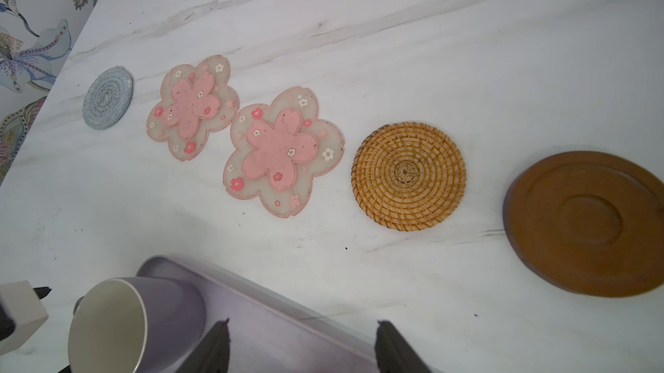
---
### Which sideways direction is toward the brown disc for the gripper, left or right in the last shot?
right

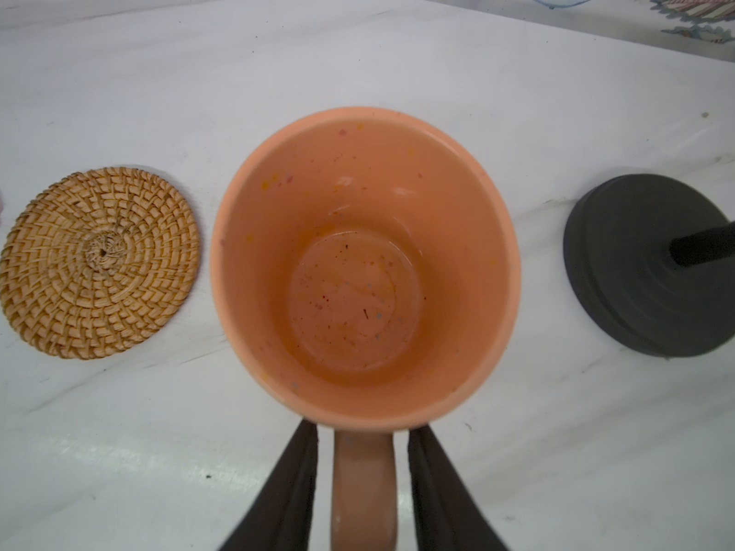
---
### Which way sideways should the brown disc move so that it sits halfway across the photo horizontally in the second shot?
right

